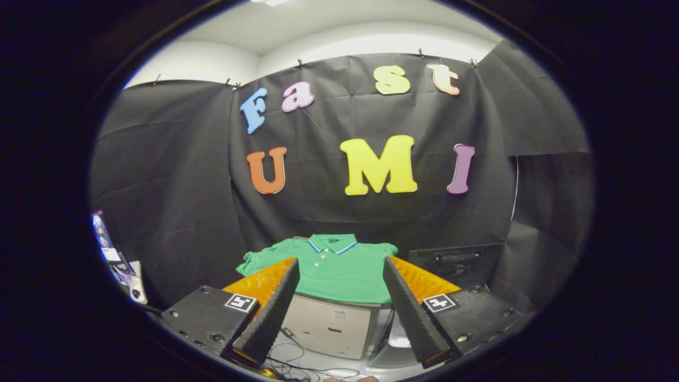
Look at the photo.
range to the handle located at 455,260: 42.6 centimetres
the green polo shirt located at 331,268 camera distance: 40.0 centimetres
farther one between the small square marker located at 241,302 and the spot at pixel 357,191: the spot at pixel 357,191
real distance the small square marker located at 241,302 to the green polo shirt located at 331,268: 37.6 centimetres
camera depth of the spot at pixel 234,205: 103.7 centimetres
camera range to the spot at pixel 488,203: 69.6 centimetres
